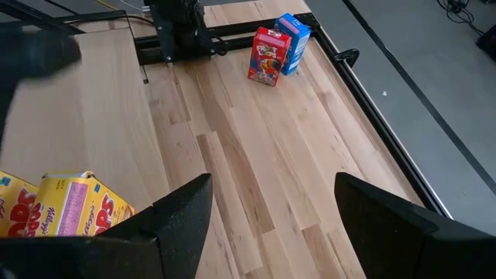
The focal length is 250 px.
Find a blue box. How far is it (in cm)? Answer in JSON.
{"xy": [290, 26], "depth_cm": 55.1}
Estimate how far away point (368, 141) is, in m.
0.587
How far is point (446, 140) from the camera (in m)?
1.782
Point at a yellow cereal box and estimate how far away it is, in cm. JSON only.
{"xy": [83, 208], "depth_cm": 19.5}
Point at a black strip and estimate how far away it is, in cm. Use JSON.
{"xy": [457, 142], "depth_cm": 179.3}
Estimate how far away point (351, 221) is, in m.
0.092
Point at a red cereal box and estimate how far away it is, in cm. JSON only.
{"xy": [271, 41], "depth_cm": 52.3}
